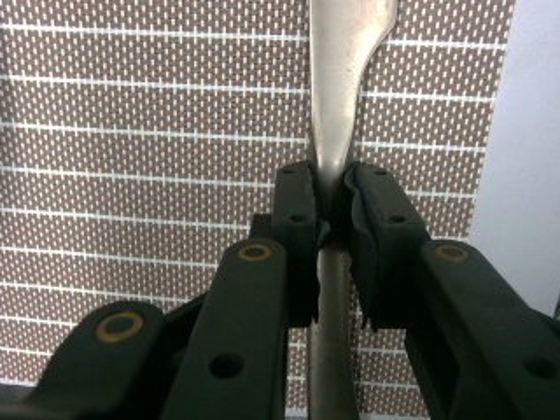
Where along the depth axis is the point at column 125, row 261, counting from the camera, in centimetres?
approximately 12.5 centimetres
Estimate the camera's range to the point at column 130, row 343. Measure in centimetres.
approximately 5.6 centimetres
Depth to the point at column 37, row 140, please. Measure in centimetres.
approximately 11.5 centimetres
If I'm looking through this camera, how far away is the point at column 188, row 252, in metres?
approximately 0.121 metres
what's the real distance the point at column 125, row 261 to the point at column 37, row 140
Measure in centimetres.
approximately 4.3 centimetres
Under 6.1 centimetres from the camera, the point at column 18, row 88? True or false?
false
